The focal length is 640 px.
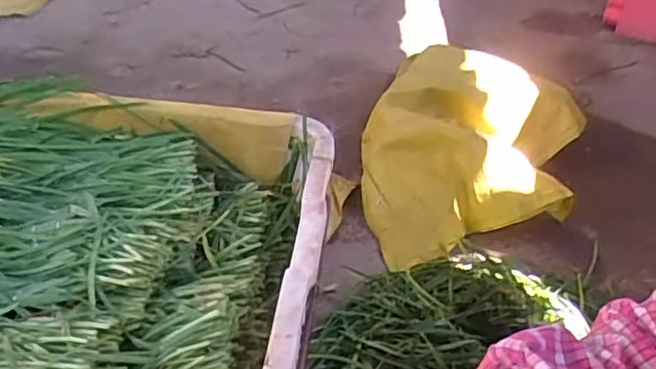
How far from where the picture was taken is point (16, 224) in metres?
0.709

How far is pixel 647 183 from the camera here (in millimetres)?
1382

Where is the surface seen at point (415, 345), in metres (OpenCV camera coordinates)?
(0.122, 0.226, 0.891)

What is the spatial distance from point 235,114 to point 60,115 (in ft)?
0.778

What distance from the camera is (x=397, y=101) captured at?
1.259 m

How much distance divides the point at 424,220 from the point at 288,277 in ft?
1.998

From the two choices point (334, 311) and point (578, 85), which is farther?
point (578, 85)

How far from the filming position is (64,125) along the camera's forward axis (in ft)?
2.773

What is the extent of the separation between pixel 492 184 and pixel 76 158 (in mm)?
734

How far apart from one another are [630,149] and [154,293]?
3.913ft

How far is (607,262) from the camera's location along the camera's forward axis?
117.2cm

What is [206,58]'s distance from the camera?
1.600 meters

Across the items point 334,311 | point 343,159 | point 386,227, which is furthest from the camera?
point 343,159

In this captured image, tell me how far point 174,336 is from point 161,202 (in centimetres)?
18.1

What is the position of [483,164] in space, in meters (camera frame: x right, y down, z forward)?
(0.295, -0.038, 1.209)

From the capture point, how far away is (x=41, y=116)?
2.794 ft

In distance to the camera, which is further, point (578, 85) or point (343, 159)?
point (578, 85)

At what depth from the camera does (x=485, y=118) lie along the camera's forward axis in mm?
1317

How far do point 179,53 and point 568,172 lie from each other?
3.170 ft

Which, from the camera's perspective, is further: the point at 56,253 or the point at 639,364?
the point at 56,253

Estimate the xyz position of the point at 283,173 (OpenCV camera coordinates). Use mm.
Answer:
(-60, -15, 862)

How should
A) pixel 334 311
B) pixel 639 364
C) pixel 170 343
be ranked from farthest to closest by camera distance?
pixel 334 311 → pixel 170 343 → pixel 639 364

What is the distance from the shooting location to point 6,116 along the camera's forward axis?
2.745 feet
